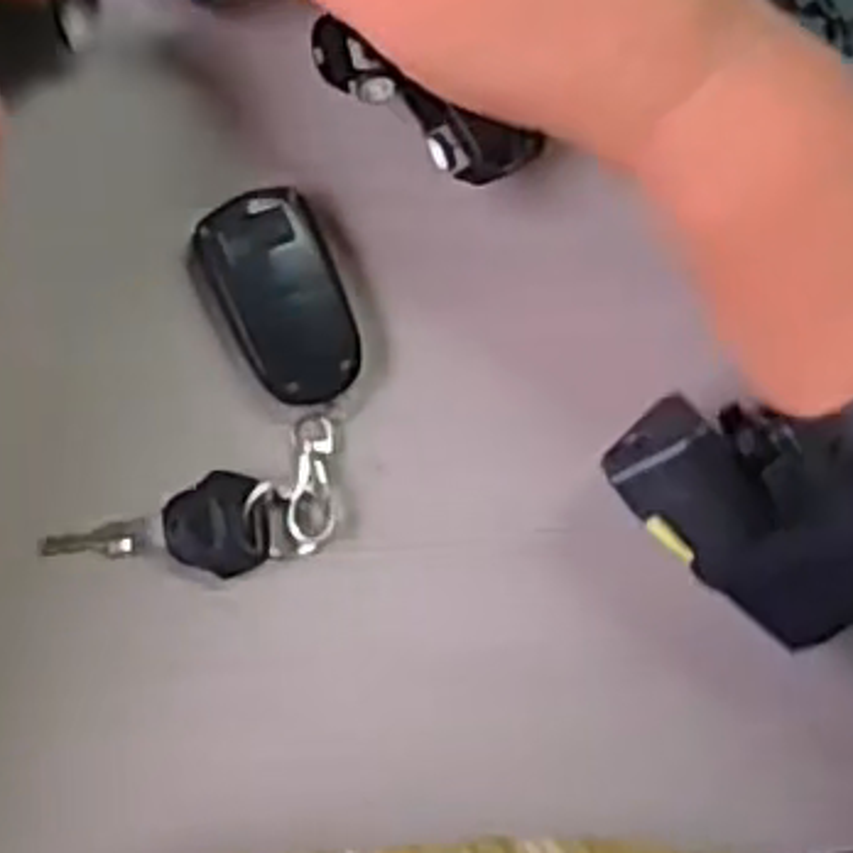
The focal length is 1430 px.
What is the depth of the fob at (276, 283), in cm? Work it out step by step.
Edges: (233, 197), (332, 402)
True size ≈ 6.1 cm
Size in the image = √((332 − 233)² + (402 − 197)²) = 228 px
Depth = focal length × true size ÷ size in the image = 1430 × 6.1 ÷ 228 = 38.3 cm
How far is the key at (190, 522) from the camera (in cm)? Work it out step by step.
Edges: (45, 538), (260, 565)
True size ≈ 5.8 cm
Size in the image = √((260 − 45)² + (565 − 538)²) = 217 px
Depth = focal length × true size ÷ size in the image = 1430 × 5.8 ÷ 217 = 38.2 cm
